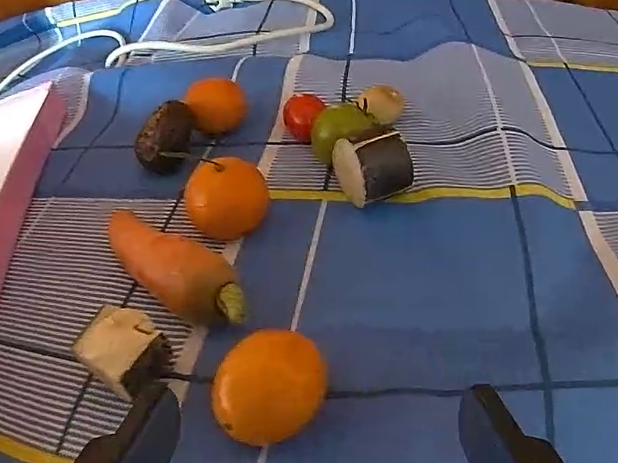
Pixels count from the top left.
Question: More than 1 cm wide: is that true of the carrot near x=186, y=275? Return a boolean.
Answer: True

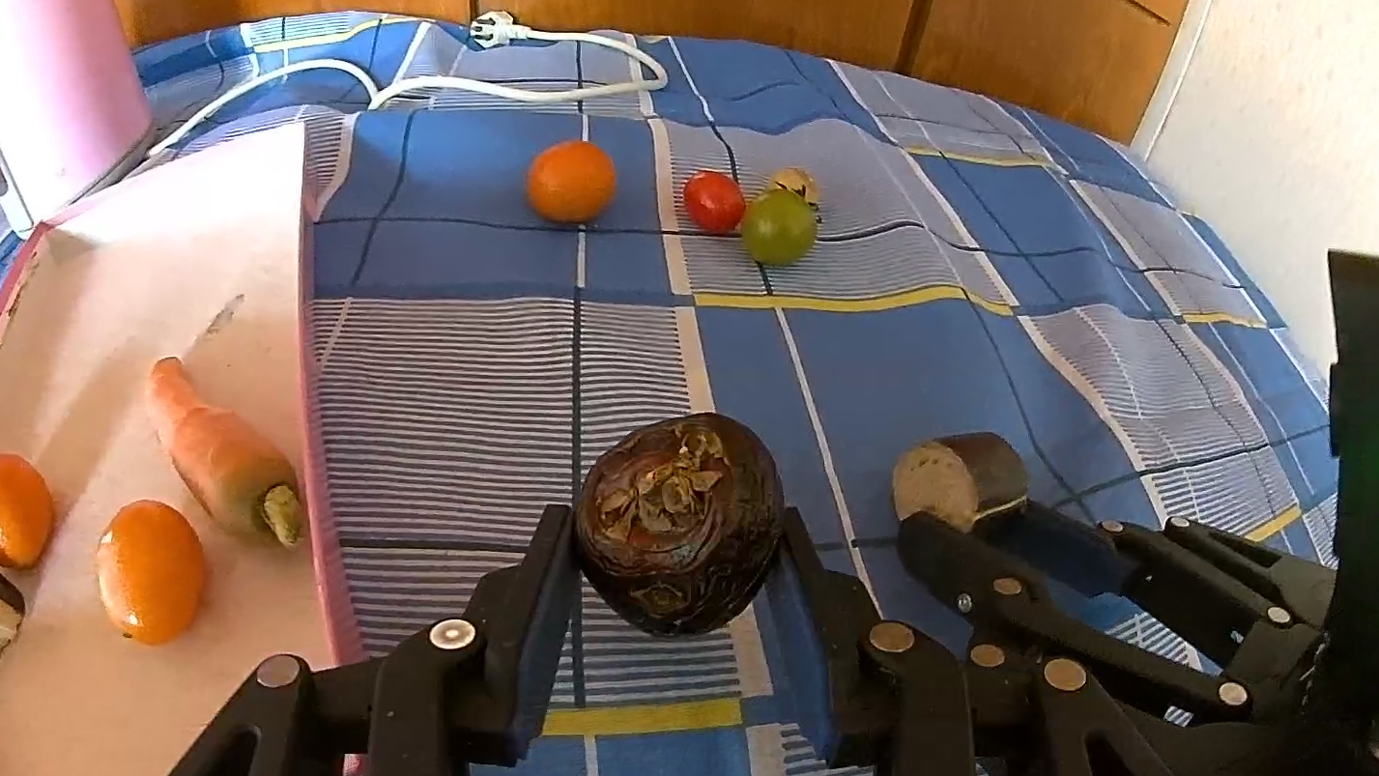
Question: More than 1 cm wide: is that true of the red tomato near x=713, y=199? Return a boolean.
Answer: True

